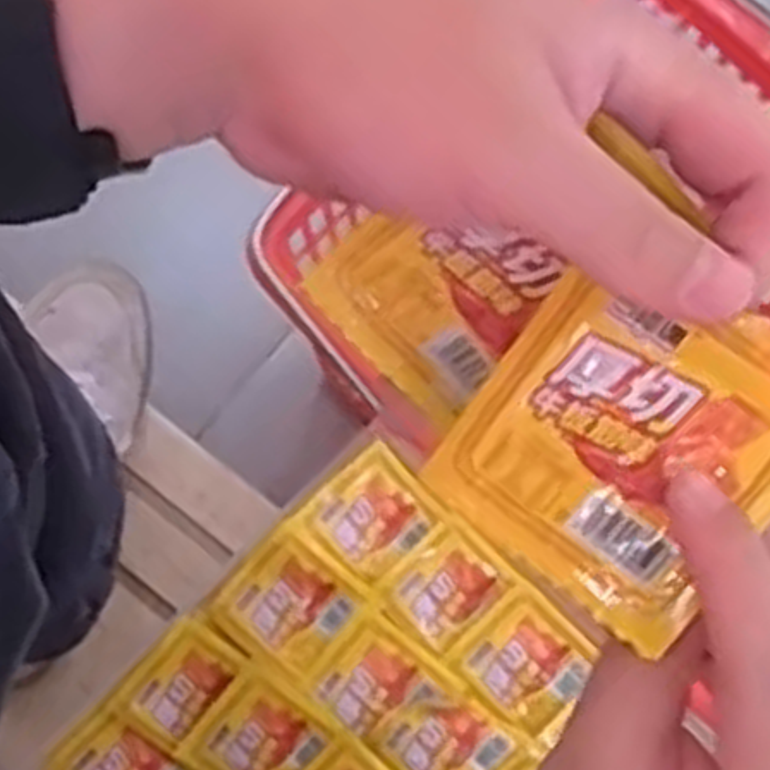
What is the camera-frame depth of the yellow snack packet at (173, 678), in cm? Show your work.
Edges: (216, 631), (137, 732)
Physical span across the view: about 6.7 cm
Span in the image = sqrt((216 - 137)^2 + (732 - 631)^2) = 128 px
Focal length: about 1290 px
Distance from the camera = focal length * physical span / span in the image = 1290 * 6.7 / 128 = 67.5 cm
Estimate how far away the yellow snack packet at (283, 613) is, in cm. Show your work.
Edges: (230, 570), (332, 660)
Physical span across the view: about 7.2 cm
Span in the image = sqrt((332 - 230)^2 + (660 - 570)^2) = 136 px
Distance from the camera = focal length * physical span / span in the image = 1290 * 7.2 / 136 = 68.3 cm
